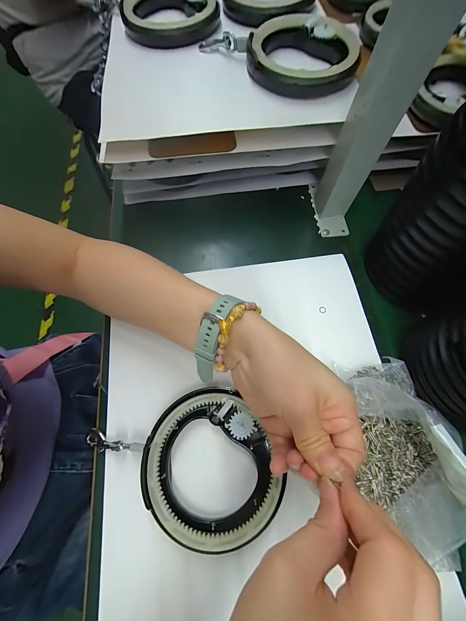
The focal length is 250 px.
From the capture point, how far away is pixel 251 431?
23.8 centimetres

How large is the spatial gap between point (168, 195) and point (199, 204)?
4.9cm

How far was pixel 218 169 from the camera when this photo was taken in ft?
1.03

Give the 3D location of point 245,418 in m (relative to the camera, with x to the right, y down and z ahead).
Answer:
(0.012, 0.105, 0.241)

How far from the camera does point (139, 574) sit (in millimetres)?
231

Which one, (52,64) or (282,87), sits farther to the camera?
(52,64)

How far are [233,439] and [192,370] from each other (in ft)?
0.28

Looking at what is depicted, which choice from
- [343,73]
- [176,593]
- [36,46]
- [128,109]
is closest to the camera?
[176,593]

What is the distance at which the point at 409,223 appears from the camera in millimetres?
269

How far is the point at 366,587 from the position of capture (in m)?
0.10

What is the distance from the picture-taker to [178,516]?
218 mm

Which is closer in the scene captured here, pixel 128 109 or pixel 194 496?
pixel 194 496

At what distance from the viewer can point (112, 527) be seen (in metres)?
0.24

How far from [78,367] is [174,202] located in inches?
10.97

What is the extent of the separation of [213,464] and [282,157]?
362 mm

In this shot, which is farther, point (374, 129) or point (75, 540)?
point (75, 540)

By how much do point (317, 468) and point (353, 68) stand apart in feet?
1.30

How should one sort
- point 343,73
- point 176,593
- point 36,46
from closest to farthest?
point 176,593 → point 343,73 → point 36,46

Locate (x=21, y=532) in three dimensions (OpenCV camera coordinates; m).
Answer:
(-0.232, 0.243, 0.271)

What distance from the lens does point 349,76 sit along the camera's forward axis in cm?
28.0

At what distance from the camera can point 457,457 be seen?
18.4 cm

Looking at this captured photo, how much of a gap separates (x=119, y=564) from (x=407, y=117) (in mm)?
608

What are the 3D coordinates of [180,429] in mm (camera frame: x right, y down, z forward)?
(-52, 118, 244)
